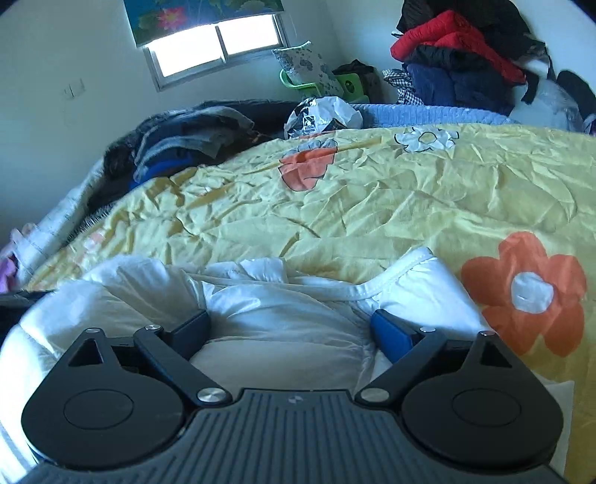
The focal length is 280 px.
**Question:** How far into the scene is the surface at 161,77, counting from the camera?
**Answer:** About 58.3 in.

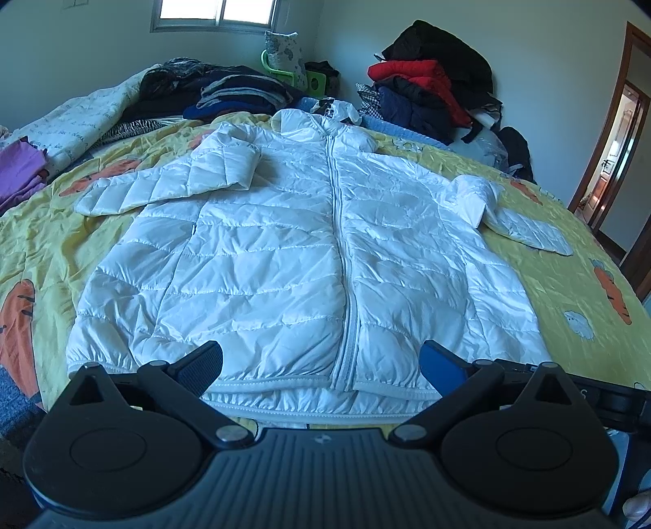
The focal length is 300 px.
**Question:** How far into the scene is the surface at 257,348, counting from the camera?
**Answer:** About 8.3 in.

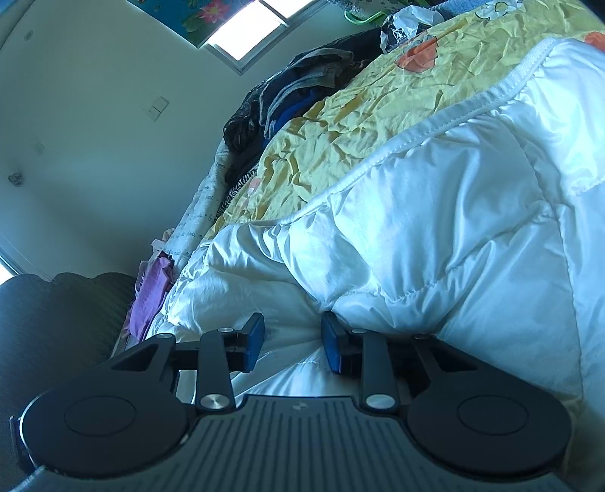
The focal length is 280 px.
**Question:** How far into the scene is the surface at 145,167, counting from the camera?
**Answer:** About 69.5 in.

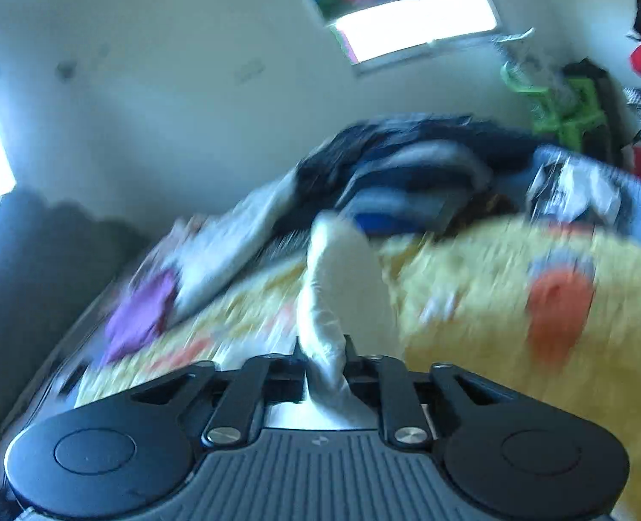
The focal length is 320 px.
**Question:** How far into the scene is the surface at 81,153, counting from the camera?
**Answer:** About 68.5 in.

